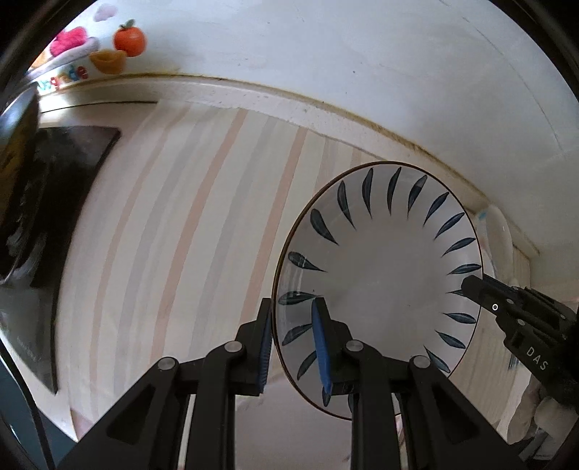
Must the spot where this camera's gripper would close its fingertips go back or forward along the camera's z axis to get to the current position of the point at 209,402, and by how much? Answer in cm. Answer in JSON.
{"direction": "back", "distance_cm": 8.1}

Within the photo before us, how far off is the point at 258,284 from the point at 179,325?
0.106 metres

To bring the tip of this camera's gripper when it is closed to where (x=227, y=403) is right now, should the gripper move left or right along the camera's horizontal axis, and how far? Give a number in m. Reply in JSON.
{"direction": "left", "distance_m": 0.019}

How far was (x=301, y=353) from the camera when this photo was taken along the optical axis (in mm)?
125

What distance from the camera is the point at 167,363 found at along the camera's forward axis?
63 millimetres

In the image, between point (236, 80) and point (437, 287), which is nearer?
point (437, 287)

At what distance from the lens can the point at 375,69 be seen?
213 millimetres

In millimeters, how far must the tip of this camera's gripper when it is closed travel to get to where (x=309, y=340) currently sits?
28

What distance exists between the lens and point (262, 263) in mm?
255

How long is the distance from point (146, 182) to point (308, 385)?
0.294 meters

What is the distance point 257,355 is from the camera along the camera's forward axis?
0.075 metres

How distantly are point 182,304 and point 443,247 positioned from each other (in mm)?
277

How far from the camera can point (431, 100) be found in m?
0.223

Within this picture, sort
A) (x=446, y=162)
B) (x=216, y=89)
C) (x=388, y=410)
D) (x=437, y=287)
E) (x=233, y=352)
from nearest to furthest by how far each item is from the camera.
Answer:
(x=388, y=410)
(x=233, y=352)
(x=437, y=287)
(x=216, y=89)
(x=446, y=162)

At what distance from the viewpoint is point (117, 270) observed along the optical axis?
213 mm

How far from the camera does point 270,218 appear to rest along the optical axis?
268mm

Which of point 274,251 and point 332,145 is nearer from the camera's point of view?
point 274,251

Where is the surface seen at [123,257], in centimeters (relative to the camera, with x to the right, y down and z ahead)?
(-20.9, 1.6, 21.8)

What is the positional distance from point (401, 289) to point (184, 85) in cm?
40.8

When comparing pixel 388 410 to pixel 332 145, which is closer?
pixel 388 410

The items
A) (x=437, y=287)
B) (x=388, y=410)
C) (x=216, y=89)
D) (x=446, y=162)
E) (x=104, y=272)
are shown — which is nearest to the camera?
(x=388, y=410)

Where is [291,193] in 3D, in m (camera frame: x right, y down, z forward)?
(0.000, -0.065, 0.280)

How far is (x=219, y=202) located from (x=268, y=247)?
0.270 ft

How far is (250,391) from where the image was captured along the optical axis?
6.4cm

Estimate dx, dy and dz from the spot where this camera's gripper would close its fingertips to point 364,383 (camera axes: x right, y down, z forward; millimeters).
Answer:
(23, 8, -73)

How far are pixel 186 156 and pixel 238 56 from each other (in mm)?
173

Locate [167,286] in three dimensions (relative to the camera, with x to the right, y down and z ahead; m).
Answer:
(-0.143, 0.049, 0.226)
